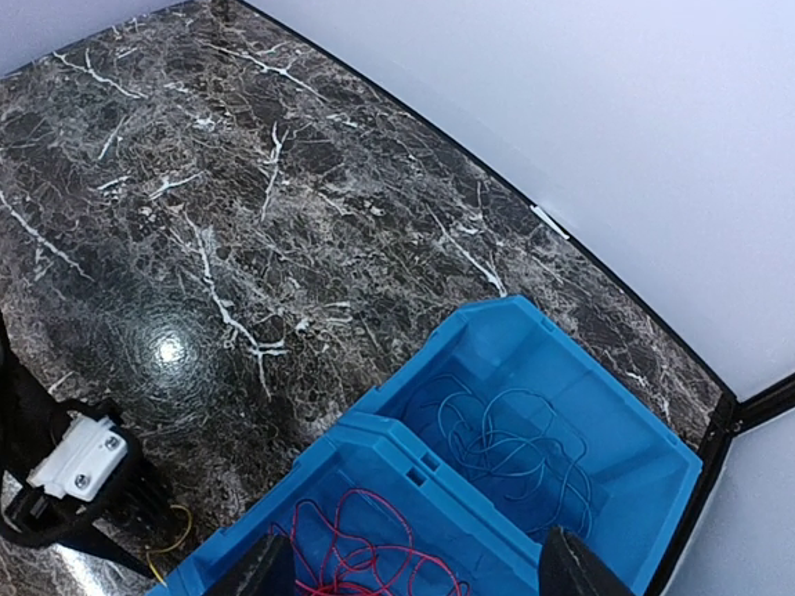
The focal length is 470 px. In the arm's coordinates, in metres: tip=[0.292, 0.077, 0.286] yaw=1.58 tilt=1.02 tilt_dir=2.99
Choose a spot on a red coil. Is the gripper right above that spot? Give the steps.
Red coil: pixel (353, 580)
Where the gripper would land: (327, 570)
Gap right in the picture ~ 0.021 m
Gap up in the picture ~ -0.006 m
Picture right, in the arm's axes = (cos(yaw), sin(yaw)) = (cos(1.58), sin(1.58)) = (-0.009, 1.000)
Picture up, in the arm's axes = (-sin(yaw), cos(yaw)) = (-1.000, -0.009)
Move = gap right * picture right + gap up * picture up = 0.021 * (-0.009, 1.000) + (-0.006) * (-1.000, -0.009) = (0.006, 0.021) m
New position = tip + move = (0.292, 0.077) + (0.006, 0.021) = (0.298, 0.098) m
Distance to move = sqrt(0.006**2 + 0.021**2) = 0.022 m
Lined up (within 0.02 m)? 0.022 >= 0.02, so no
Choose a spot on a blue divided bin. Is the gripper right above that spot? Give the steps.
Blue divided bin: pixel (501, 393)
Where the gripper would land: (327, 570)
Gap right in the picture ~ 0.141 m
Gap up in the picture ~ 0.154 m
Picture right, in the arm's axes = (cos(yaw), sin(yaw)) = (cos(1.58), sin(1.58)) = (-0.009, 1.000)
Picture up, in the arm's axes = (-sin(yaw), cos(yaw)) = (-1.000, -0.009)
Move = gap right * picture right + gap up * picture up = 0.141 * (-0.009, 1.000) + 0.154 * (-1.000, -0.009) = (-0.155, 0.140) m
New position = tip + move = (0.292, 0.077) + (-0.155, 0.140) = (0.137, 0.217) m
Distance to move = sqrt((-0.155)**2 + 0.140**2) = 0.209 m
Lined up (within 0.02 m)? 0.209 >= 0.02, so no
